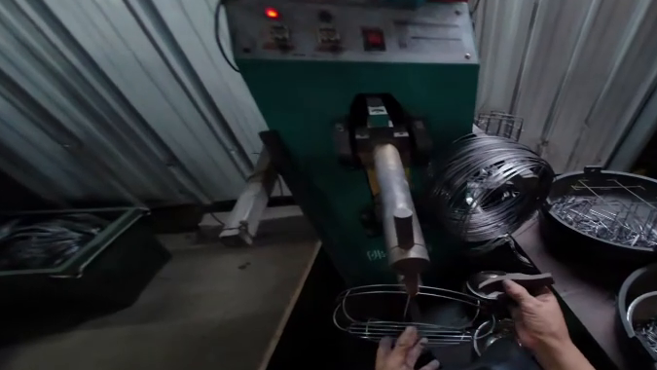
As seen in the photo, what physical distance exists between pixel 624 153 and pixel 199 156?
6.270 feet

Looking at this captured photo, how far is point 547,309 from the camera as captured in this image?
0.276m

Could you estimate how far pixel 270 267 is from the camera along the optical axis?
4.905 ft

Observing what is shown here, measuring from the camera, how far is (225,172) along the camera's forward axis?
4.881ft

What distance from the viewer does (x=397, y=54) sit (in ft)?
1.714

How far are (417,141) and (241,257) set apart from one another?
1.282 m

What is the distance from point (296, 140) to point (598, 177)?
0.719 meters

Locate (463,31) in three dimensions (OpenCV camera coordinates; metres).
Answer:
(0.210, -0.332, 0.507)

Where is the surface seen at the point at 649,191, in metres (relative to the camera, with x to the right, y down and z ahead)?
(0.785, -0.002, 0.556)

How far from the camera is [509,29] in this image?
97.5cm

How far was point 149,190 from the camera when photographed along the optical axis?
62.90 inches

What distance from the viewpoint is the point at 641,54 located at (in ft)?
3.121

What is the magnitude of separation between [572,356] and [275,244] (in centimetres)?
143.8

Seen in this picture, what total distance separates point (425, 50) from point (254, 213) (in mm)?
420

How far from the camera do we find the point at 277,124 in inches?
24.02

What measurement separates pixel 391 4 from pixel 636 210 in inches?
32.23

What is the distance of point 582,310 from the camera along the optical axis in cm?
44.0

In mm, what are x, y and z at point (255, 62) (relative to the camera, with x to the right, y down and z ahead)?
(-82, -216, 542)
